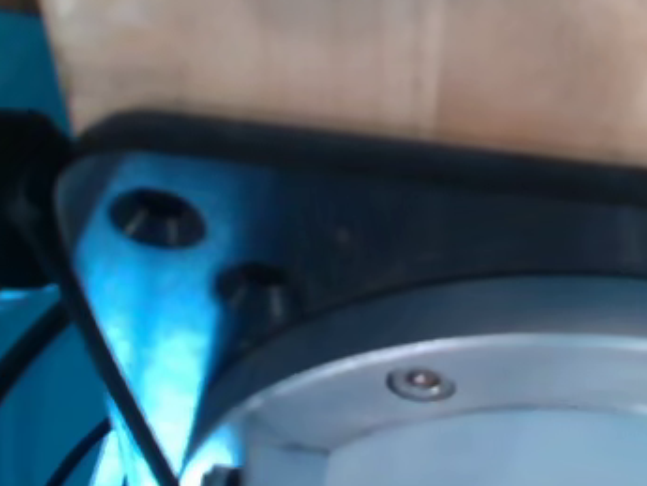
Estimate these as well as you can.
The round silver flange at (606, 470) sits 5.2 in from the camera.
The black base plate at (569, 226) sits 5.1 in from the camera.
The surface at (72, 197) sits 5.5 in from the camera.
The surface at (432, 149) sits 5.1 in from the camera.
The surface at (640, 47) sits 4.5 in from the camera.
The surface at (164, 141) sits 5.2 in from the camera.
